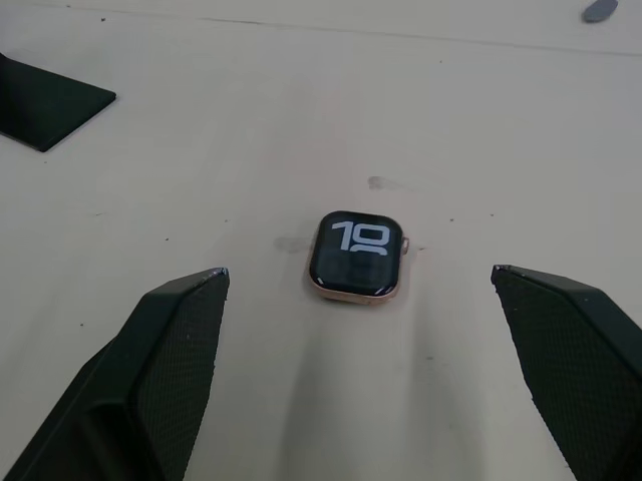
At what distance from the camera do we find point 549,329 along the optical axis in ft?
0.256

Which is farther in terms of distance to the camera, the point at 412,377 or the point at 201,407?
the point at 412,377

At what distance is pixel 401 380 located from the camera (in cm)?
12.8

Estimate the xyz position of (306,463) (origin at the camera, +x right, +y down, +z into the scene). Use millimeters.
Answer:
(-5, 65, 113)

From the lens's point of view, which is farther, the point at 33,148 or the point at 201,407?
the point at 33,148

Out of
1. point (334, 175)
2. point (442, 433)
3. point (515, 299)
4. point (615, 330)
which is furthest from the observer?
point (334, 175)

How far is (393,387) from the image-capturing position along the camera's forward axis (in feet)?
0.417

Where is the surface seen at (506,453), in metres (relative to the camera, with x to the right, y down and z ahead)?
(0.054, 0.063, 0.114)

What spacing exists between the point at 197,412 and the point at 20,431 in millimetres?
80

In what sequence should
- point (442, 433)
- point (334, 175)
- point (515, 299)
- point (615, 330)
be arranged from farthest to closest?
point (334, 175) > point (442, 433) > point (515, 299) > point (615, 330)

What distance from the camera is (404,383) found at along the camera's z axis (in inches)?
5.03

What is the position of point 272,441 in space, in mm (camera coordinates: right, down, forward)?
(-15, 60, 116)

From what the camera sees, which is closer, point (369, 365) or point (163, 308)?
point (163, 308)

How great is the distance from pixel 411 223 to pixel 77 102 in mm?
201

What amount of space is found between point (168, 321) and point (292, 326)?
75mm

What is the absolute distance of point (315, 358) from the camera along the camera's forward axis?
133mm

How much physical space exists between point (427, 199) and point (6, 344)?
6.83 inches

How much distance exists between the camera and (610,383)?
6.2 cm

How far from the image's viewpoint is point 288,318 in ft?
0.465

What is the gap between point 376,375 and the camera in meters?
0.130

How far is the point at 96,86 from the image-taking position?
0.757 feet

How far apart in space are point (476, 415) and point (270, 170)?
0.133 meters

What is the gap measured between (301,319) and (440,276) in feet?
0.185
